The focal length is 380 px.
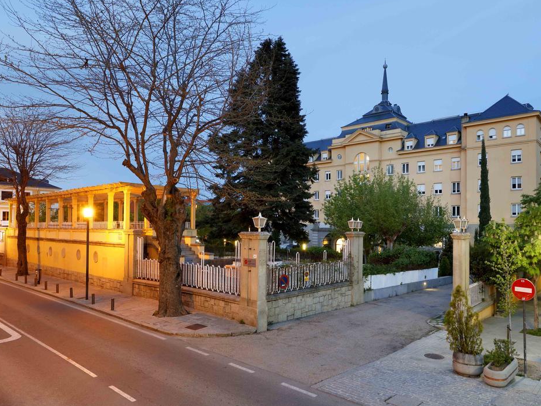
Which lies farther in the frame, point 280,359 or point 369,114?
point 369,114

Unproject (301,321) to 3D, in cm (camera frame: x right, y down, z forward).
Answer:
(121, 444, 1433)

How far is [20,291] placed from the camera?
21528 millimetres

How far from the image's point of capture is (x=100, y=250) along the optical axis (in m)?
22.6

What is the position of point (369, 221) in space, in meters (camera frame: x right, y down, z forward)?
(8.16, 1.53, 30.53)

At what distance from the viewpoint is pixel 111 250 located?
21552 millimetres

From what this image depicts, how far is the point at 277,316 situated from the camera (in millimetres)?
13925

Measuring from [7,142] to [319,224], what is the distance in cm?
3938

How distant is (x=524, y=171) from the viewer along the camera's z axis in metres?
40.8

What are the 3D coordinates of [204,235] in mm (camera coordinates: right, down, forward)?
(-7119, 3548, 42210)

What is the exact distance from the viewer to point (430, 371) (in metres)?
9.20

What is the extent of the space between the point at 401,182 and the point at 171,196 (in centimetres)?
2573

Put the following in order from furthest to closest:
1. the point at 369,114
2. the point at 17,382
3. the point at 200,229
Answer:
the point at 369,114, the point at 200,229, the point at 17,382

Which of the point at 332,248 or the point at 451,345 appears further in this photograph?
the point at 332,248

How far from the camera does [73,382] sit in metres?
8.64

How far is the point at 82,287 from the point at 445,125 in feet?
159

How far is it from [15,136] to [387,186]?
28.2 m

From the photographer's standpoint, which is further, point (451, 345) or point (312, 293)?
point (312, 293)

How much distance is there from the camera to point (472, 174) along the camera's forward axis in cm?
4459

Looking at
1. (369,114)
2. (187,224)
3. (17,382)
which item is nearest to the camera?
(17,382)

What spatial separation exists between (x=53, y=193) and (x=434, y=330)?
27.6 meters

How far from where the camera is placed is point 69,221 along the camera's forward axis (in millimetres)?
30740

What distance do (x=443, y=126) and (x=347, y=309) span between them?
144ft
